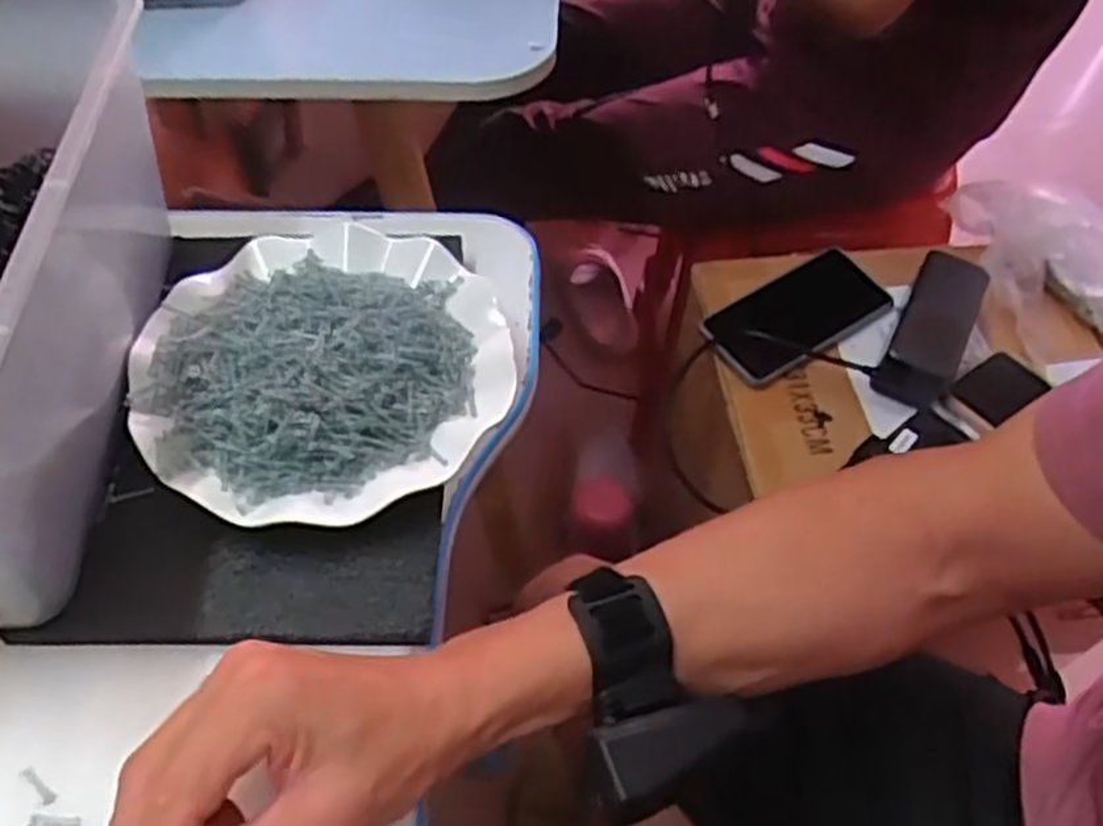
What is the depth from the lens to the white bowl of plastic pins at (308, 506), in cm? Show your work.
Edge pixels: (128, 378), (519, 378)
Actual span parallel to the image plane ≈ 19.3 cm
Span in the image = 519 - 128 = 391 px
Focal length ≈ 910 px
Depth = focal length * actual span / span in the image = 910 * 19.3 / 391 = 44.9 cm
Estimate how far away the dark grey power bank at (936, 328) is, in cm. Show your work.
Edge pixels: (965, 259), (899, 402)
Actual span parallel to the image plane ≈ 12.8 cm
Span in the image = sqrt((965 - 899)^2 + (402 - 259)^2) = 157 px
Depth = focal length * actual span / span in the image = 910 * 12.8 / 157 = 74.2 cm
